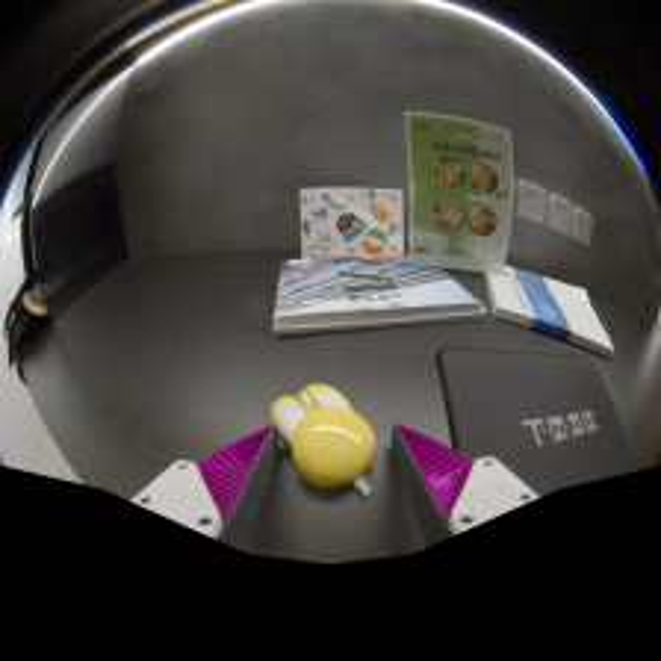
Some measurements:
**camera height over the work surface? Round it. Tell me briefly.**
The camera is at 8 in.

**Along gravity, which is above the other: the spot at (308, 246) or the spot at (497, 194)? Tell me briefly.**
The spot at (497, 194) is higher.

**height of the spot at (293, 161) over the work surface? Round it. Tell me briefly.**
Its height is 8 in.

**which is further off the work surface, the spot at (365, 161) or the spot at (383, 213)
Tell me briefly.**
It's the spot at (365, 161).

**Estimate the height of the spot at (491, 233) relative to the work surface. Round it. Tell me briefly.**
It's 4 in up.

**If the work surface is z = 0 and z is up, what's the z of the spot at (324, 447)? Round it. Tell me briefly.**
It's 2 in up.

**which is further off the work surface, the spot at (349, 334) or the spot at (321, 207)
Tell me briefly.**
It's the spot at (321, 207).

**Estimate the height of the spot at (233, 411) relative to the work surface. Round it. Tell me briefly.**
Its height is 0 in.

